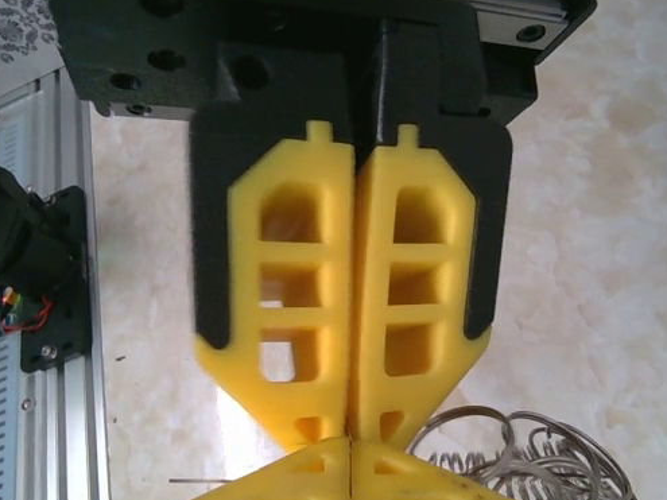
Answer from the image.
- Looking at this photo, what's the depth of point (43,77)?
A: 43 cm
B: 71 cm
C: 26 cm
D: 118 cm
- B: 71 cm
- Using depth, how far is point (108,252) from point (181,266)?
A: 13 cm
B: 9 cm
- B: 9 cm
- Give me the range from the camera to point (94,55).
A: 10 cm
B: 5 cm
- A: 10 cm
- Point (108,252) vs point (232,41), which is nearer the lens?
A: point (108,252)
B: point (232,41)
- B: point (232,41)
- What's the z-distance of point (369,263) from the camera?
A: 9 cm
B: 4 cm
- A: 9 cm
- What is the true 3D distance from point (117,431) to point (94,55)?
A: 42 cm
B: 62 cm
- A: 42 cm
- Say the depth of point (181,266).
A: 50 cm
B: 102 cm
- A: 50 cm
